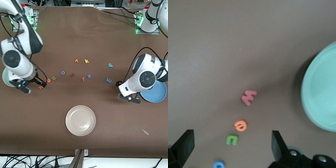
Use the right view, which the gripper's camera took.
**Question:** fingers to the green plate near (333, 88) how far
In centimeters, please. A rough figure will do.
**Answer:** 26

